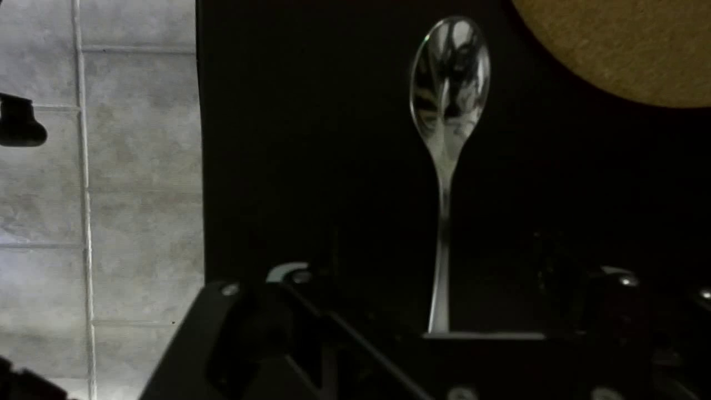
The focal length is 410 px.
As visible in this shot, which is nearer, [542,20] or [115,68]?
[542,20]

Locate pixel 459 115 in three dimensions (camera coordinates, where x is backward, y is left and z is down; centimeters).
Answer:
(-17.1, -4.2, -3.6)

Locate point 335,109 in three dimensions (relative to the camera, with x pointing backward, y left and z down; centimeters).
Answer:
(-18.3, 1.0, -4.2)

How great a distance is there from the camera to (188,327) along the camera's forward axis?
9.5 cm

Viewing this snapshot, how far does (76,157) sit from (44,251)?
0.229 metres

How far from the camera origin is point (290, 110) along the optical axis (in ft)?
0.598

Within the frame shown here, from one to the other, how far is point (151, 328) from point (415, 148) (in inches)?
37.99

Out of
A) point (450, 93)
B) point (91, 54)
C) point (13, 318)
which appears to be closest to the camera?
point (450, 93)

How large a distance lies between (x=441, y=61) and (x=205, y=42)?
103 mm

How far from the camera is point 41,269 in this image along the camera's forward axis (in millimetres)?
928

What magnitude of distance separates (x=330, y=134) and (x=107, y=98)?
90.2 centimetres

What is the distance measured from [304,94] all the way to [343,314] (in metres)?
0.117

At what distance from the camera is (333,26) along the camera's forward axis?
0.179 m

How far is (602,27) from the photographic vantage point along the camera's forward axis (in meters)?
0.175

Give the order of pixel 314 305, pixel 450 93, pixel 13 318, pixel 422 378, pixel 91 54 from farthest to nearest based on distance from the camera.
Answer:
pixel 13 318 > pixel 91 54 > pixel 450 93 > pixel 314 305 > pixel 422 378

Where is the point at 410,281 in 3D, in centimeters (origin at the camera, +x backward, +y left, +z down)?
(-19.0, -2.4, 3.7)

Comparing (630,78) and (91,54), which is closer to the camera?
(630,78)

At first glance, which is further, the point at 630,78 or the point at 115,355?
the point at 115,355

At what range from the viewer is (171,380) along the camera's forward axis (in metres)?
0.080

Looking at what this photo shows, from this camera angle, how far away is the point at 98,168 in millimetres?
906

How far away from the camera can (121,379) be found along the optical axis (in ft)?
3.128

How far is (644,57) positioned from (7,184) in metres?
1.161

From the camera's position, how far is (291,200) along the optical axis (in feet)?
0.610
